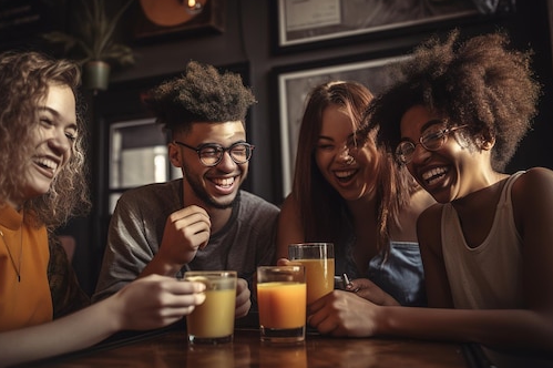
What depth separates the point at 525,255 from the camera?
1.42m

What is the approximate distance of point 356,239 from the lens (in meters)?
2.20

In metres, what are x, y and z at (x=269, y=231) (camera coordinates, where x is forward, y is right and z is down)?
(2.25, -0.03, 0.19)

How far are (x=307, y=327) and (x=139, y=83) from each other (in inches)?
115

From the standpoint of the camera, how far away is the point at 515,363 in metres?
1.55

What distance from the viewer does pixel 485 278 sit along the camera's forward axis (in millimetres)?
1541

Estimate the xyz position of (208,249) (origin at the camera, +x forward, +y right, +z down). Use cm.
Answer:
(218, -27, 26)

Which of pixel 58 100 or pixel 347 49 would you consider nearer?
pixel 58 100

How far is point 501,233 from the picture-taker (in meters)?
1.51

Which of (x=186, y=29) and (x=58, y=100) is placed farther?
(x=186, y=29)

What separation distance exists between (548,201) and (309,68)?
229cm

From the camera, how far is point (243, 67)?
367cm

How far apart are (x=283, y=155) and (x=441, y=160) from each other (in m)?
1.96

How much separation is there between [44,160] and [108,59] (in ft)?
8.90

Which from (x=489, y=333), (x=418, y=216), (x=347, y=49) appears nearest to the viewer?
(x=489, y=333)

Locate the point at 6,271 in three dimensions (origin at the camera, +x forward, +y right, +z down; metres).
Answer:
(1.30, -0.65, 0.21)

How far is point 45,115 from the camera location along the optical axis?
4.62 ft

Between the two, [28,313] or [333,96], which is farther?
[333,96]

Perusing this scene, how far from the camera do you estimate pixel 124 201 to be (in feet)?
7.10

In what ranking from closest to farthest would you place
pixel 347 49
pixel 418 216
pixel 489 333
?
pixel 489 333 → pixel 418 216 → pixel 347 49

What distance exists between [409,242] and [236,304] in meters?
0.90

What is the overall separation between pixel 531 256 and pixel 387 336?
1.41ft

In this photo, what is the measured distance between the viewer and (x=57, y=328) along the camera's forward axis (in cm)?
111
